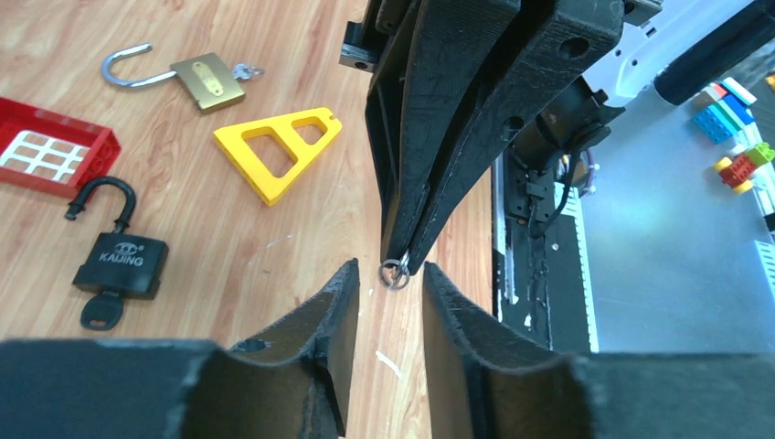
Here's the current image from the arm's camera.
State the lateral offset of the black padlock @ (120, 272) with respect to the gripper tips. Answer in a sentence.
The off-center distance of the black padlock @ (120, 272) from the gripper centerline is 218 mm left.
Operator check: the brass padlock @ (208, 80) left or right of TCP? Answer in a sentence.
Relative to my fingers, the brass padlock @ (208, 80) is on my left.
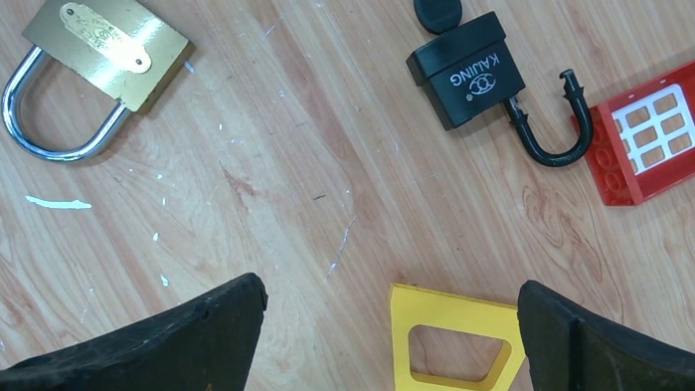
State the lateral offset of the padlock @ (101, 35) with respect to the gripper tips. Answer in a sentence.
The off-center distance of the padlock @ (101, 35) from the gripper centerline is 155 mm left.
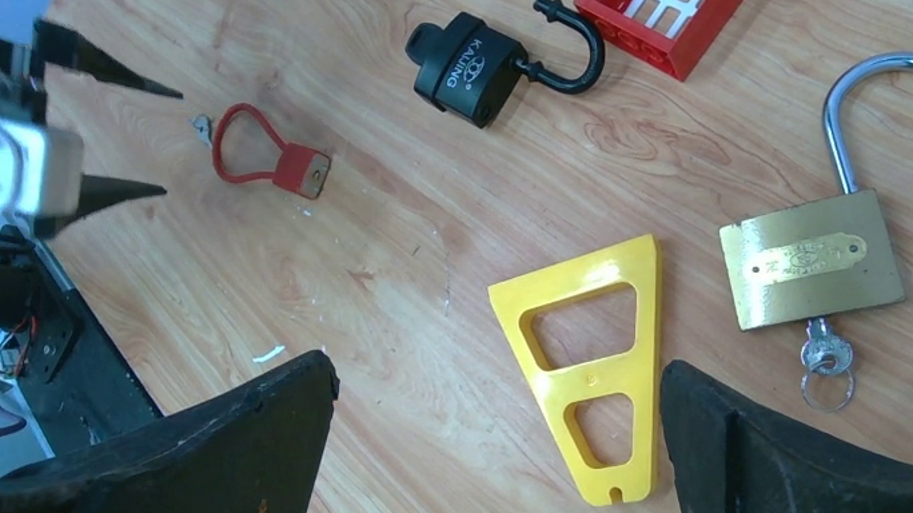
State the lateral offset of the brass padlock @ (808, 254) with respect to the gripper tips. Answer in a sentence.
The off-center distance of the brass padlock @ (808, 254) from the gripper centerline is 132 mm right.
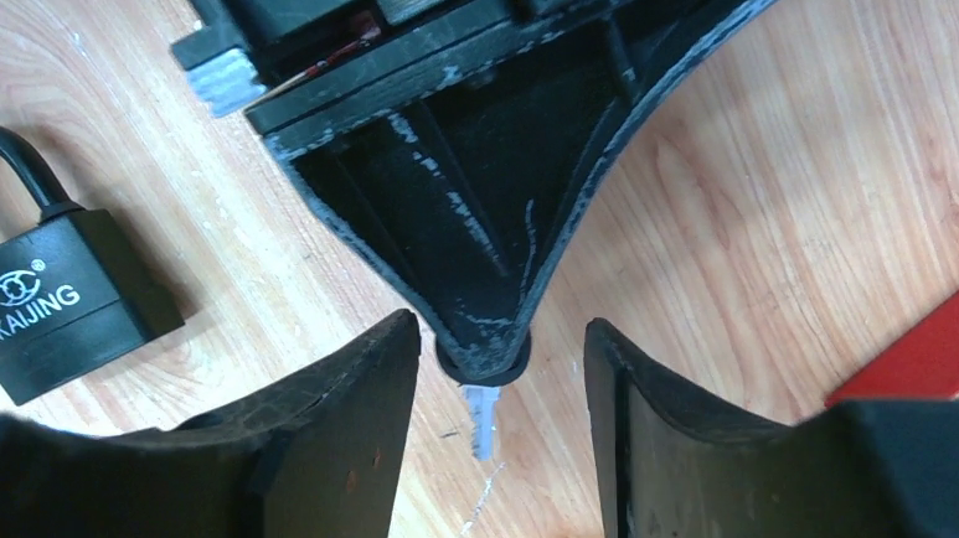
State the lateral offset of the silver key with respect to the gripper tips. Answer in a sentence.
The off-center distance of the silver key from the gripper centerline is 6 mm left.
